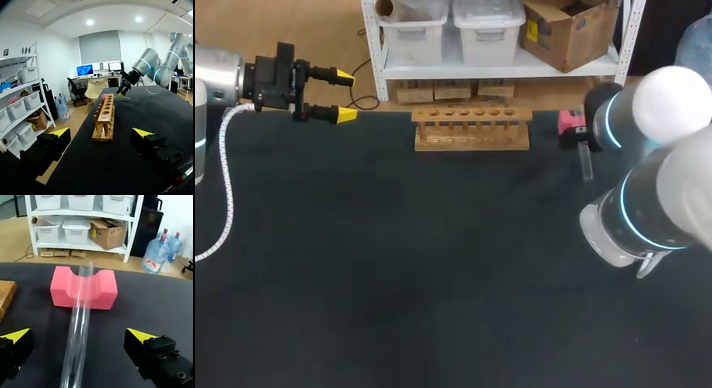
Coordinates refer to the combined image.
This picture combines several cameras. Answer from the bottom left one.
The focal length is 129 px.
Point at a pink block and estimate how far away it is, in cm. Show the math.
Pixel: (100, 290)
Edges: (50, 285), (117, 290)
Size in pixels = √((117 − 50)² + (290 − 285)²) = 67 px
Actual size ≈ 8.2 cm
Depth = focal length × actual size / size in pixels = 129 × 8.2 / 67 = 15.8 cm
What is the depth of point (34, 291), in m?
0.19
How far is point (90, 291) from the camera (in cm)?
16.3
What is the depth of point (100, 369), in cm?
12.1
